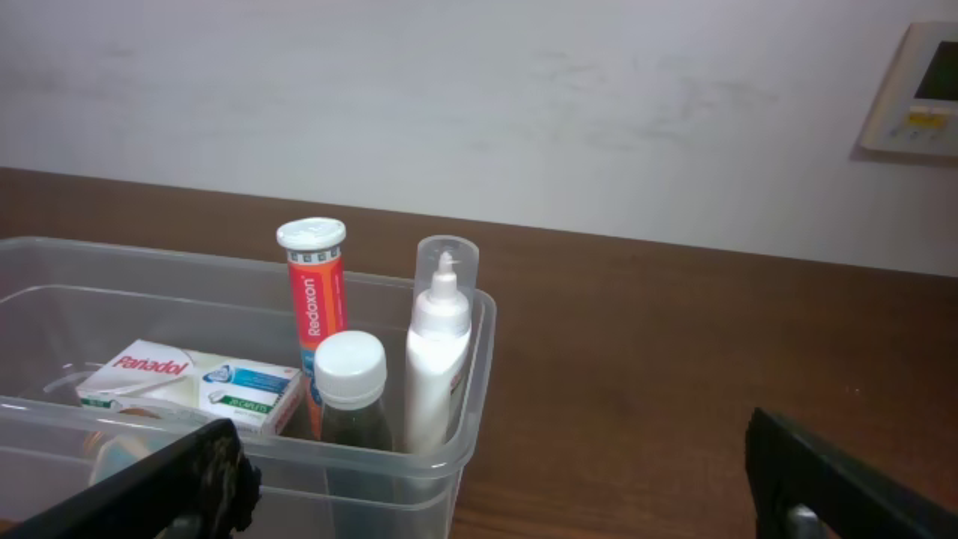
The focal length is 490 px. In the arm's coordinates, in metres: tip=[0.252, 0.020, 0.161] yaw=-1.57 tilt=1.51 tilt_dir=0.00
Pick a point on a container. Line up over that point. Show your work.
Container: pixel (448, 448)
Where the gripper would land: below the image
Gap right in the image ~ -0.006 m
Gap up in the image ~ 0.065 m
Image right, in the arm's axes = (cos(yaw), sin(yaw)) = (cos(-1.57), sin(-1.57)) = (0.001, -1.000)
Image up, in the arm's axes = (-sin(yaw), cos(yaw)) = (1.000, 0.001)
Move = gap right * image right + gap up * image up = -0.006 * (0.001, -1.000) + 0.065 * (1.000, 0.001) = (0.065, 0.006) m
Target = tip + move = (0.252, 0.020) + (0.065, 0.006) = (0.317, 0.026) m
Distance to move = sqrt(0.065**2 + 0.006**2) = 0.065 m
Lined up before moving (within 0.02 m)? 0.065 >= 0.02, so no
